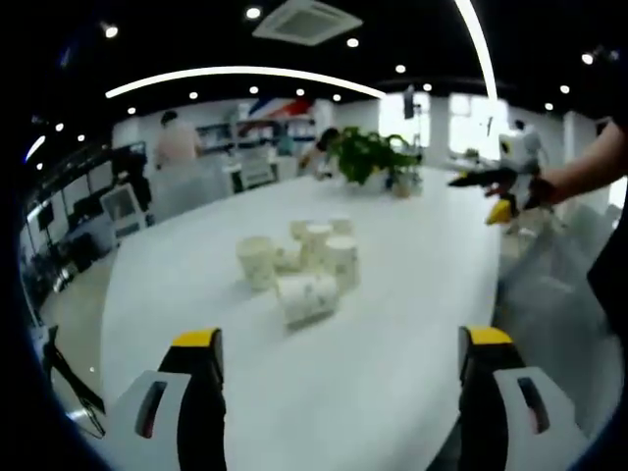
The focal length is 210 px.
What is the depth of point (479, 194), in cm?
96.7
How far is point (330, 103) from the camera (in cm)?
563.9
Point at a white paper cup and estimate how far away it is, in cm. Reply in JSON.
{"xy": [256, 250], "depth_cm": 34.7}
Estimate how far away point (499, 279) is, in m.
0.346
